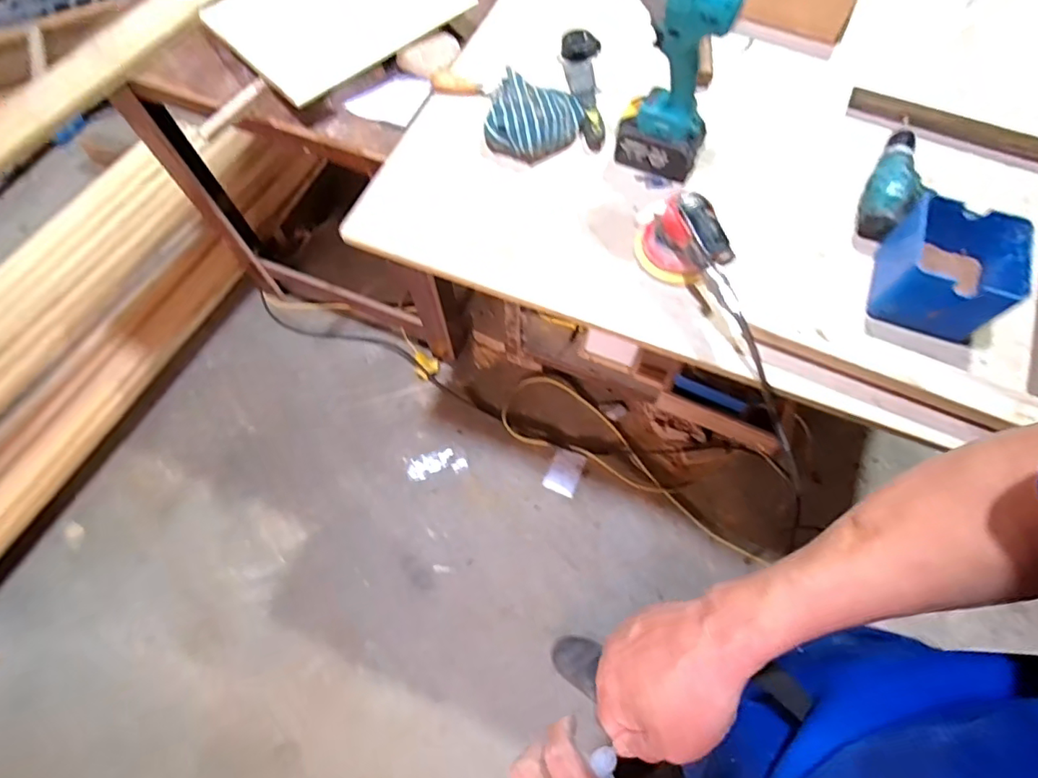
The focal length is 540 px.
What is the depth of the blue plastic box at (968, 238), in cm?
67.3
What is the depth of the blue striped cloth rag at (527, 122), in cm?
80.3
